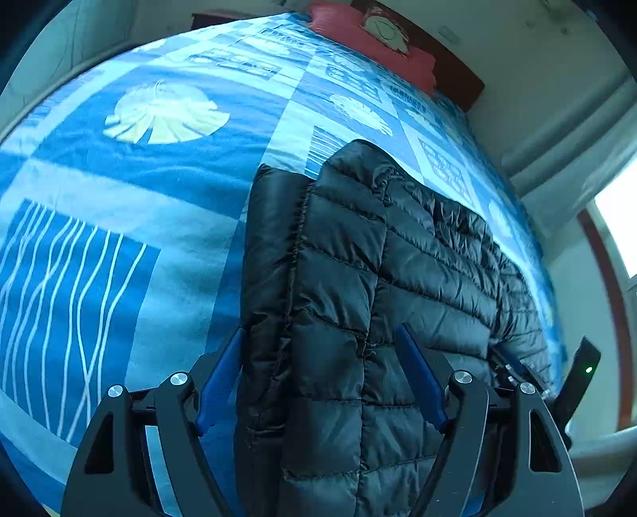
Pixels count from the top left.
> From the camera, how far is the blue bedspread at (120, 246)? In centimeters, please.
11.4 centimeters
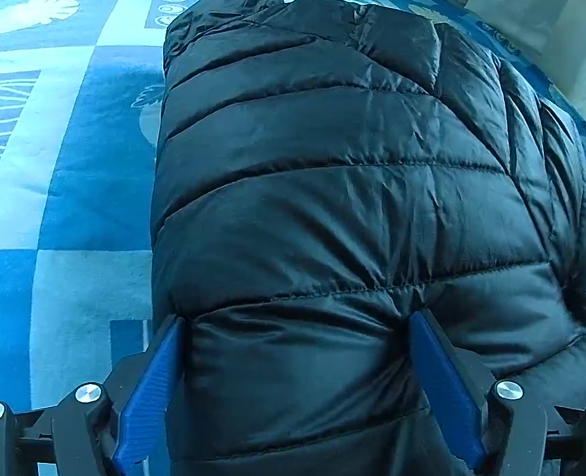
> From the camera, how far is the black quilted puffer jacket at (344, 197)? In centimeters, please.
11.4 centimeters
